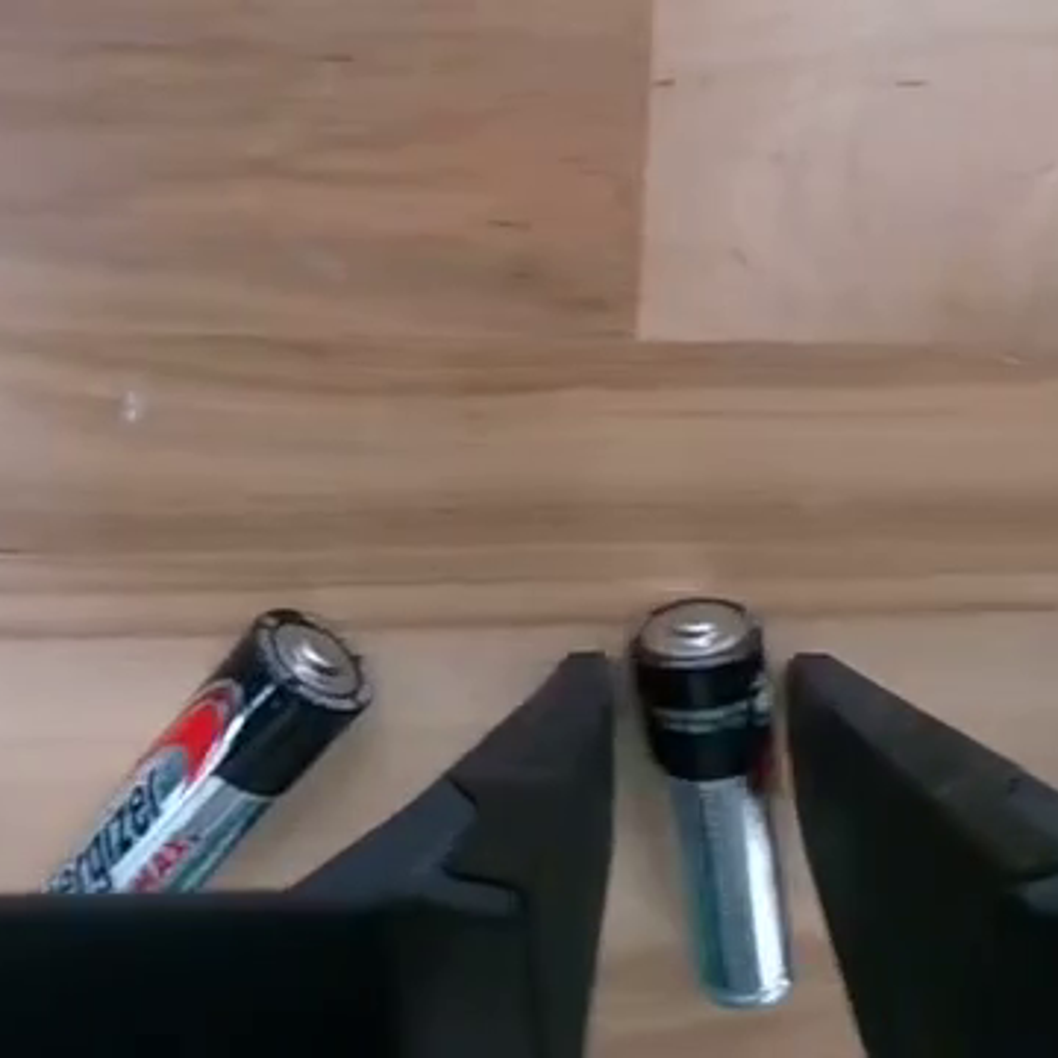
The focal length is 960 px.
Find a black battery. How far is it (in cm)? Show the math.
Pixel: (210, 771)
Edges: (161, 736), (260, 819)
Size in the image = √((260 − 161)² + (819 − 736)²) = 129 px
Actual size ≈ 1.3 cm
Distance = focal length × actual size / size in the image = 960 × 1.3 / 129 = 9.7 cm
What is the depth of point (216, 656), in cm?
9.7
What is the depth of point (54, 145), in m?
0.078
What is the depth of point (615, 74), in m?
0.081
